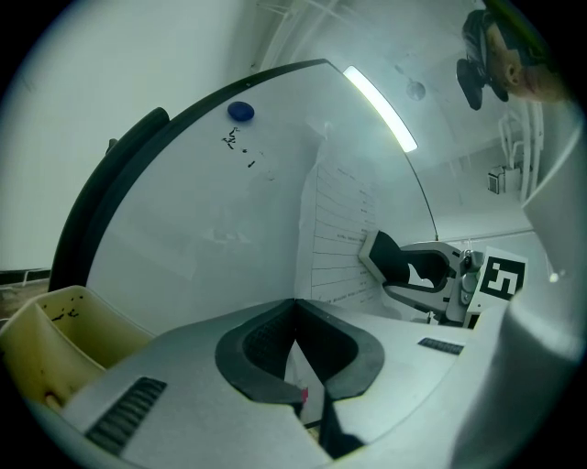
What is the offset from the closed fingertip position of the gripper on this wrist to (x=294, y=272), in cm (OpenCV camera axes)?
(-0.6, -1.7, 1.6)

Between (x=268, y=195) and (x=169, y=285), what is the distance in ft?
0.35

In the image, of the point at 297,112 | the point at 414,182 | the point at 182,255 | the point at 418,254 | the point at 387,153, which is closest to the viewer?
the point at 182,255

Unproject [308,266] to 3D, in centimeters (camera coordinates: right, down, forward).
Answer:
(1.5, 3.2, 13.3)

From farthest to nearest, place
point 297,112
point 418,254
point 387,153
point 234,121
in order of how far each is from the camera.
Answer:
1. point 387,153
2. point 418,254
3. point 297,112
4. point 234,121

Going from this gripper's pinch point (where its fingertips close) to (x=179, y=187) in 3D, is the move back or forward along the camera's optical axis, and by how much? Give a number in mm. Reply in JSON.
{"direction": "back", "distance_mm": 24}

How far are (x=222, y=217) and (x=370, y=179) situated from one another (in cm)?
23.8

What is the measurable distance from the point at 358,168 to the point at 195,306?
26.7 centimetres

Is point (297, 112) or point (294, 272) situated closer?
point (294, 272)

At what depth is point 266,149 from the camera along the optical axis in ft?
0.41

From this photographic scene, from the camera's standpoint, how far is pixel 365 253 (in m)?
0.17

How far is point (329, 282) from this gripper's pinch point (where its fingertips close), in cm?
4.8

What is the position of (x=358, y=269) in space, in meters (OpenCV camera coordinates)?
(0.087, 0.048, 0.172)

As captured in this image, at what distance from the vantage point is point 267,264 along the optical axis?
0.11 metres

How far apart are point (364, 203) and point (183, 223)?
8.74 inches

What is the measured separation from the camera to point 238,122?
11.2 cm

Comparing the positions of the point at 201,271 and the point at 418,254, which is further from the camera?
the point at 418,254

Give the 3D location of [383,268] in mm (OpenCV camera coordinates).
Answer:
(129, 50, 173)

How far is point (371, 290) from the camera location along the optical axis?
18.6 cm

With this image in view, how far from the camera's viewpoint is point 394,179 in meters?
0.29

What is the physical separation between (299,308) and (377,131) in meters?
0.45

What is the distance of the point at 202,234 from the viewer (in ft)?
0.30

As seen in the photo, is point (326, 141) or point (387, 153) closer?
point (326, 141)

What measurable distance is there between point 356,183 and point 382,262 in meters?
0.12

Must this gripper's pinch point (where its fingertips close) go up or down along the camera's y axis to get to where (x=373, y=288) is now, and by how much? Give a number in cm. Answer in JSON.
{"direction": "down", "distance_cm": 3.2}

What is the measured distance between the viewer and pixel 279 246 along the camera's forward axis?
0.398 ft

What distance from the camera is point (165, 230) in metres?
0.08
